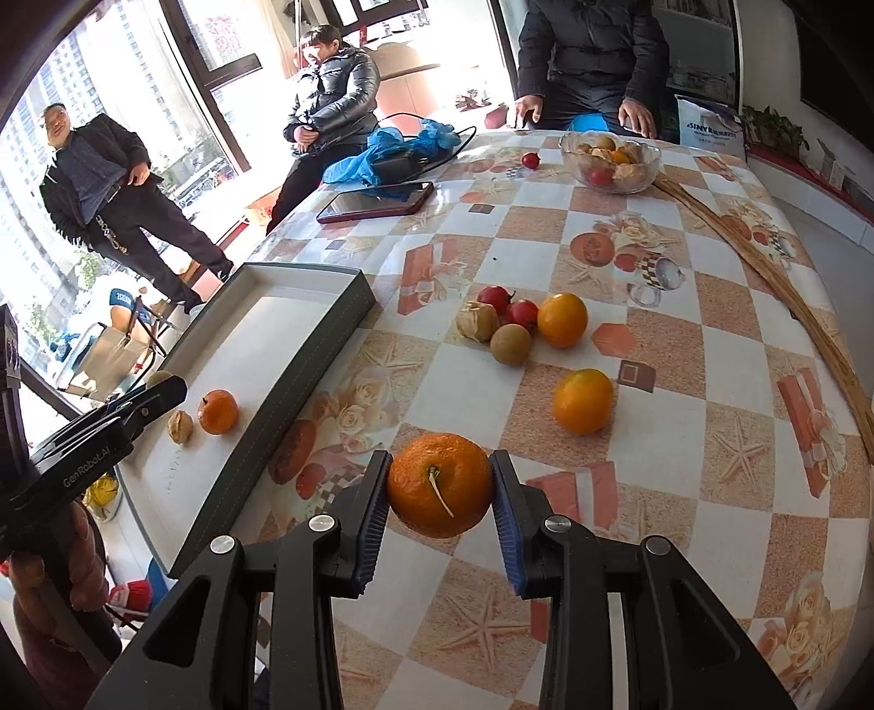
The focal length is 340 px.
What width must the gripper clear to close on the mandarin at (440,484)? [m] Answer in a sentence.
=> In reality, the mandarin at (440,484) is 0.035 m wide.
Calculate the distance from the single orange at (582,400) to the mandarin at (440,484). [m] Answer in a sentence.
=> From the single orange at (582,400) to the mandarin at (440,484) it is 0.100 m.
Which of the tray at (306,350) and the single orange at (582,400) is at the greater distance from the camera? Answer in a sentence.
=> Measured from the camera, the farther of the tray at (306,350) and the single orange at (582,400) is the tray.
Camera-to-mandarin at (440,484) range? [m] Answer in a sentence.
=> Along the camera's viewing axis, the mandarin at (440,484) is 0.098 m out.
Now find how far the phone at (377,201) is from the tray at (306,350). [m] Answer in a sentence.
=> The direct distance between the tray at (306,350) and the phone at (377,201) works out to 0.267 m.
